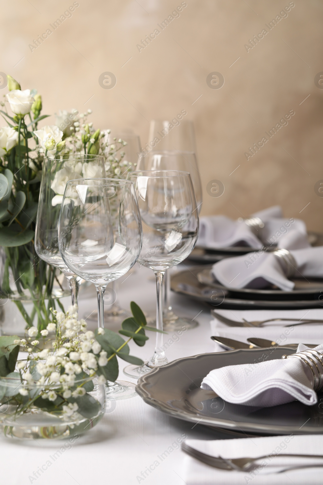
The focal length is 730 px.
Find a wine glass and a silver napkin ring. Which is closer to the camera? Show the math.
Wine glass: at (101, 238), depth ≈ 68.8 cm
Silver napkin ring: at (286, 262), depth ≈ 104.0 cm
Comparison: 68.8 < 104.0
Closer to the camera: wine glass
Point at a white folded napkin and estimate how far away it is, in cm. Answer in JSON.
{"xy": [245, 234], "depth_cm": 129.7}
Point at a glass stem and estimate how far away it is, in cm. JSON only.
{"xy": [159, 323], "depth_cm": 77.1}
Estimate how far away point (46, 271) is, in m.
0.86
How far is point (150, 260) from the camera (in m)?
0.76
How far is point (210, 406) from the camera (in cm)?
64.3
